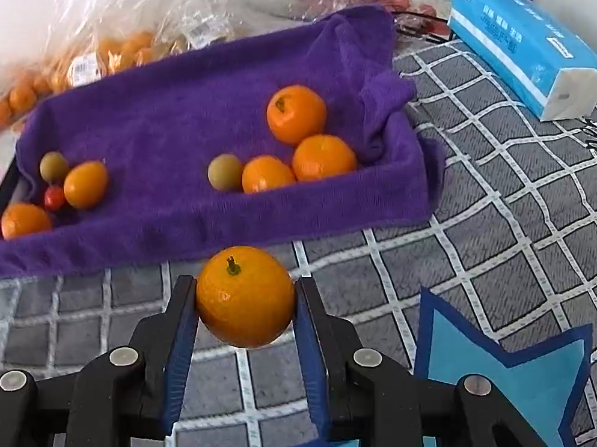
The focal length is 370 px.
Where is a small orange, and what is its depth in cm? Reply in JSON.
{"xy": [320, 157], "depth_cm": 21.7}
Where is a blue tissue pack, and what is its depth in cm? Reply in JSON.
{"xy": [537, 56], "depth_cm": 20.1}
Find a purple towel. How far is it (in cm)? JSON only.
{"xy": [156, 124], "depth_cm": 32.8}
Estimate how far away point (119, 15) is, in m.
0.39
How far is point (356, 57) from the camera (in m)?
0.27
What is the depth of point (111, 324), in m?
0.21
